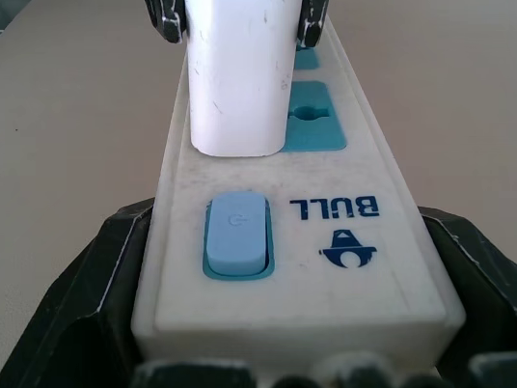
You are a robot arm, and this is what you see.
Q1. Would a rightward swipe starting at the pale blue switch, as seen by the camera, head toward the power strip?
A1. Yes

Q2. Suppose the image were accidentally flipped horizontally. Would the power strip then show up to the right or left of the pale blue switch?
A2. Left

